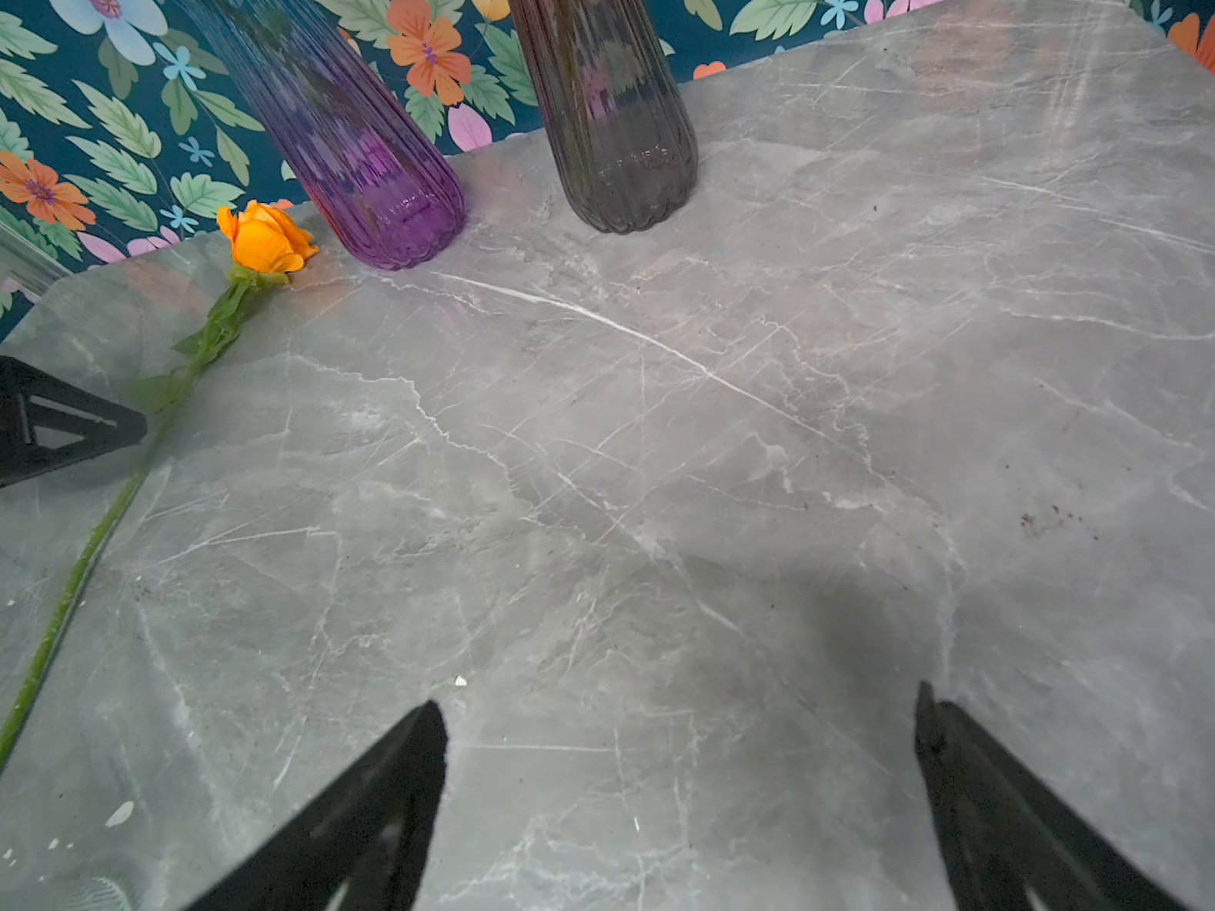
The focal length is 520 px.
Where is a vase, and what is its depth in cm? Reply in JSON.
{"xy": [377, 178], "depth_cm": 38.0}
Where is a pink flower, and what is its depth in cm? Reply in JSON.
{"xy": [469, 130], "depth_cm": 54.2}
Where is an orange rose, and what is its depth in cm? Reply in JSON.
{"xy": [269, 242], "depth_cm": 45.0}
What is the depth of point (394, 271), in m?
0.44
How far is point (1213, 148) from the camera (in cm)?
28.8
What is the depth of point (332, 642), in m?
0.27
